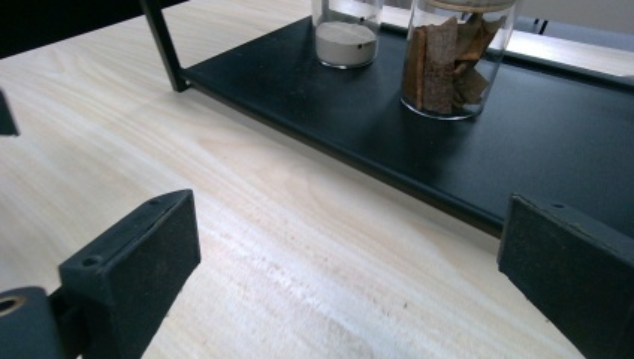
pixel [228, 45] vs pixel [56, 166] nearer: pixel [56, 166]
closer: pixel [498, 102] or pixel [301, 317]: pixel [301, 317]
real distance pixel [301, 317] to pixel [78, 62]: 35 cm
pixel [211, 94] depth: 28 cm
